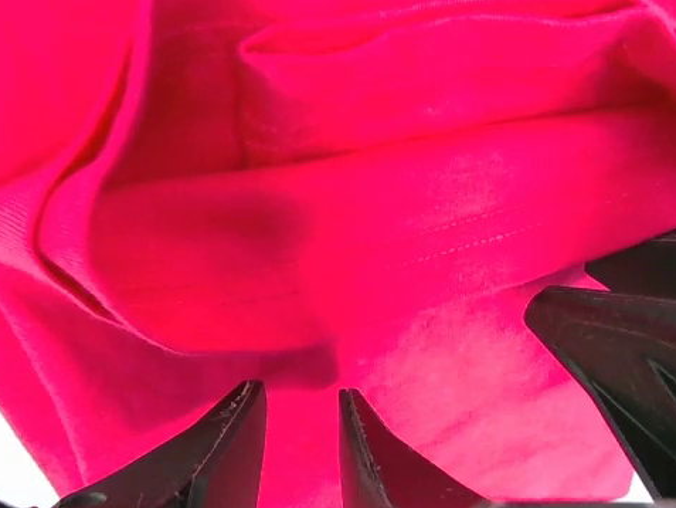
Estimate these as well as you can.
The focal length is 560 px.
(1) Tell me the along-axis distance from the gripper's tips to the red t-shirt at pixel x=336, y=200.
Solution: 2.1cm
